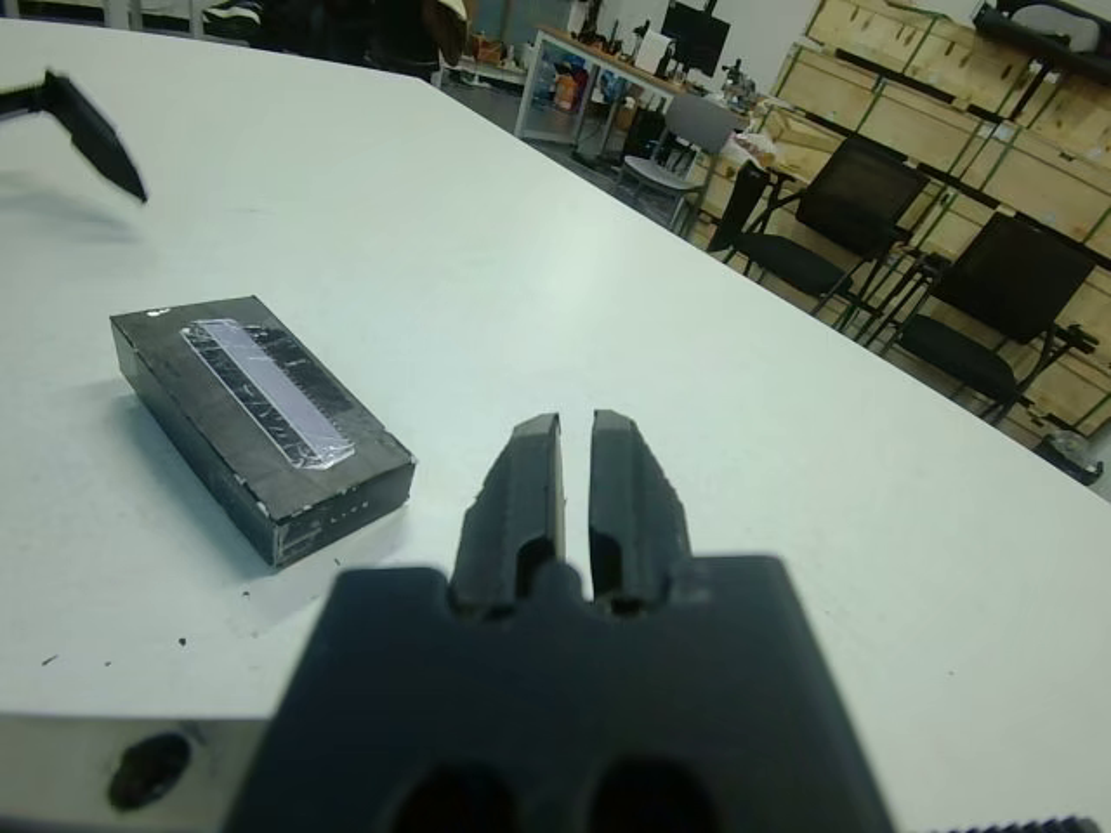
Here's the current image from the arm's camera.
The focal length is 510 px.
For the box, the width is 6.3 cm.
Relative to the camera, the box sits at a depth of 18.8 cm.
